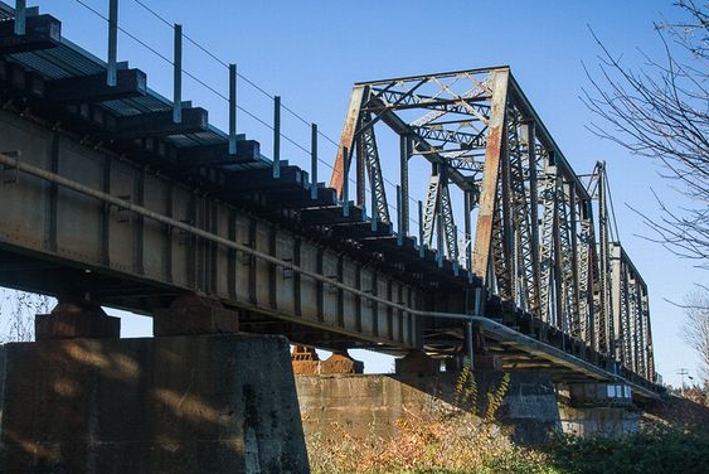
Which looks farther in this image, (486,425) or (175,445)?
(486,425)

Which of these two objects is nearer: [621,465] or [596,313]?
[621,465]

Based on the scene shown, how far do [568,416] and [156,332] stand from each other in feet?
155

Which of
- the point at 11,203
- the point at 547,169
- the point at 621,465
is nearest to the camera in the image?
the point at 11,203

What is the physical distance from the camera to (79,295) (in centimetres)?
1927

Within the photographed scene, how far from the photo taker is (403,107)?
40.5m

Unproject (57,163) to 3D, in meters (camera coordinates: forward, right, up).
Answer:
(15.71, -4.42, 1.10)

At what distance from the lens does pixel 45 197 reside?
15.3m

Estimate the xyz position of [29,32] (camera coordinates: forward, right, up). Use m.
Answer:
(12.31, -3.78, 2.38)

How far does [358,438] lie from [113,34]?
1970 cm

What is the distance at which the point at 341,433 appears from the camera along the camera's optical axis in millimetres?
31973

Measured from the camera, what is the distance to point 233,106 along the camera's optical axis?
1789cm

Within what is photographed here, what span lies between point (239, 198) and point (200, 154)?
8.52 ft

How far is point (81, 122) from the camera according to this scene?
15787mm

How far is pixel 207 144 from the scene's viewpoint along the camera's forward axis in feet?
59.9

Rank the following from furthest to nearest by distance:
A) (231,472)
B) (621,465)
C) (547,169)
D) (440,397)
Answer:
(547,169) > (440,397) > (621,465) > (231,472)

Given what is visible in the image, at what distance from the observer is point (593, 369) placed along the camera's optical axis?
54898 mm

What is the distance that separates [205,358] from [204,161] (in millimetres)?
3352

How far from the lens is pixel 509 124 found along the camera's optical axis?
45.5 metres

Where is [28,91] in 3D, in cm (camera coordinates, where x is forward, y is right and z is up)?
(1428, -441, 197)

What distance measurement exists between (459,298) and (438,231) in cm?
263

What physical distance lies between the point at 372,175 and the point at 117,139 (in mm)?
17799

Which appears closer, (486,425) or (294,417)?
(294,417)
